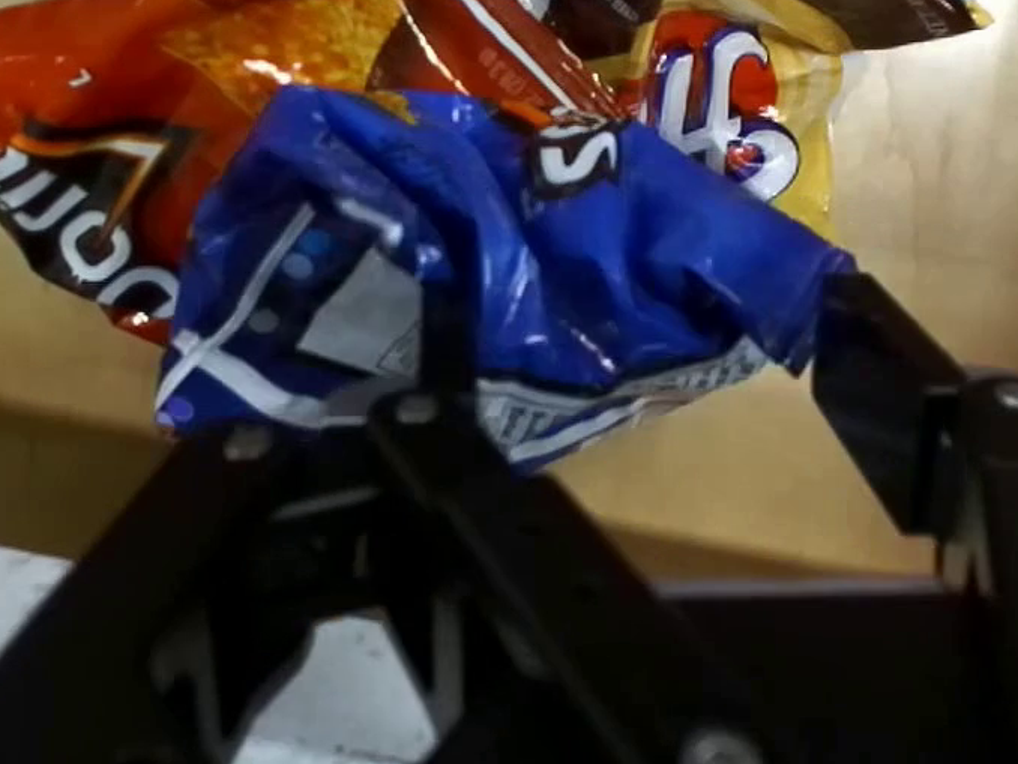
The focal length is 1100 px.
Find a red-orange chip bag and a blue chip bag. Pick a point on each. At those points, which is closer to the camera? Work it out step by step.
Red-orange chip bag: pixel (87, 90), depth: about 21.9 cm
Blue chip bag: pixel (401, 203), depth: about 17.0 cm
Comparison: 17.0 < 21.9
Closer to the camera: blue chip bag
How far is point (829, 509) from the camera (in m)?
0.300
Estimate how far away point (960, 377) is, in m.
0.133
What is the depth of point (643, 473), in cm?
30.2
